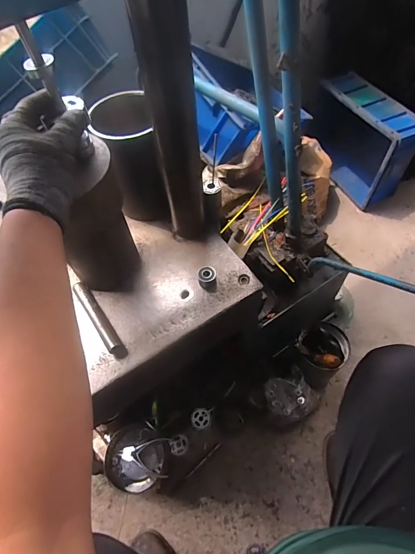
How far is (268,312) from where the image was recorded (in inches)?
28.98

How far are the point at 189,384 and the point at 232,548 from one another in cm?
35.7

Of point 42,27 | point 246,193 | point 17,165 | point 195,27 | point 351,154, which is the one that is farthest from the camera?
point 351,154

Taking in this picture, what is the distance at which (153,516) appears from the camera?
0.758m

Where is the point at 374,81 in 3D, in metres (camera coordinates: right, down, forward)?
(0.590, -0.692, 1.189)

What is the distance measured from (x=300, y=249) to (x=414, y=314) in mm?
489

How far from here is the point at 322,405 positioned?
2.850 ft

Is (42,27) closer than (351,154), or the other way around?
(42,27)

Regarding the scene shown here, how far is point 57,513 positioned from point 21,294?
0.500 feet

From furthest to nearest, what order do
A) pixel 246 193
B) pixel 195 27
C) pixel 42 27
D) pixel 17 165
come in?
1. pixel 195 27
2. pixel 246 193
3. pixel 42 27
4. pixel 17 165

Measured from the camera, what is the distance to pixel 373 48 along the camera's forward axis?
1.163 metres

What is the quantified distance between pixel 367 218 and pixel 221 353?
2.375 feet

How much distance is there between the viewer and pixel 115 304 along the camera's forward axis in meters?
0.564

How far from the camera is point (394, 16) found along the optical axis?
43.29 inches

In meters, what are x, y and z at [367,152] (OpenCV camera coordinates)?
(0.545, -0.423, 1.147)

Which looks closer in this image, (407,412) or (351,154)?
(407,412)

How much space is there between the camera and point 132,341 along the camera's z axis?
20.70 inches

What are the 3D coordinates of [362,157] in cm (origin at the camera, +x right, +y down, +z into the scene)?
(54.4, -41.9, 117.9)

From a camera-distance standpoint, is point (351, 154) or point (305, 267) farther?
point (351, 154)

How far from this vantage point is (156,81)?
0.406m

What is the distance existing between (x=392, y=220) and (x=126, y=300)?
102.2 centimetres

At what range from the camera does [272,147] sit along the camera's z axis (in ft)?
1.939

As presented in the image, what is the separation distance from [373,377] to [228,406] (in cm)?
47.2
